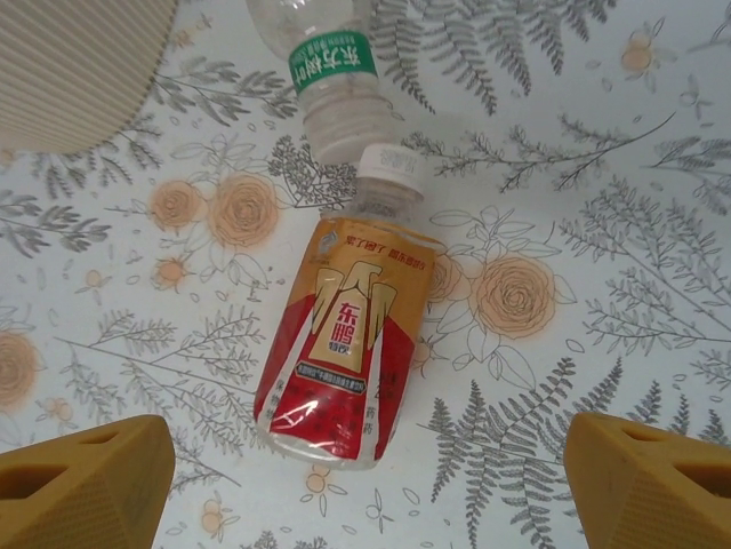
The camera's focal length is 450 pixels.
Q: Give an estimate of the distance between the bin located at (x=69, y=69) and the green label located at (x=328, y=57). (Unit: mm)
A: It's about 124 millimeters.
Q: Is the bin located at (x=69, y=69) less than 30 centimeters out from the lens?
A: yes
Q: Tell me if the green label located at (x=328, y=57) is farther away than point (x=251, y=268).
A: no
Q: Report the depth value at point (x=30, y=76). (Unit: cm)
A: Roughly 19.9 centimeters.
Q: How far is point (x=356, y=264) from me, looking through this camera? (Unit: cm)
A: Maybe 17.3 centimeters.
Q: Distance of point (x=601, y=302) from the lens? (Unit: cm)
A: Roughly 21.0 centimeters from the viewpoint.
